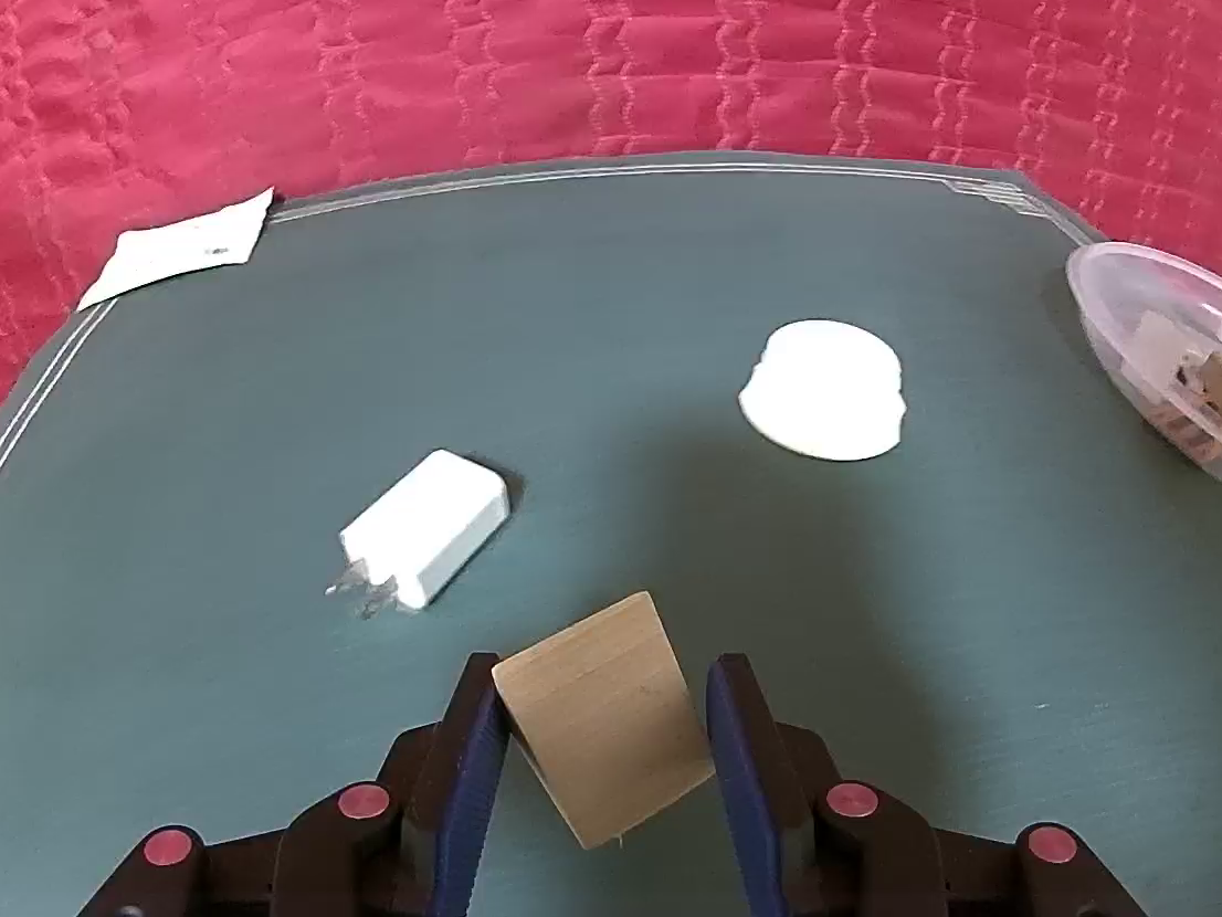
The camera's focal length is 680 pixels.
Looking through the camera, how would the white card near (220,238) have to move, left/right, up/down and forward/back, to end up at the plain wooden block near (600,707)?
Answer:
right by 27.7 cm; down by 21.5 cm; back by 29.2 cm
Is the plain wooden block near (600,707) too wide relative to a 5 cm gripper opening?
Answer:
no
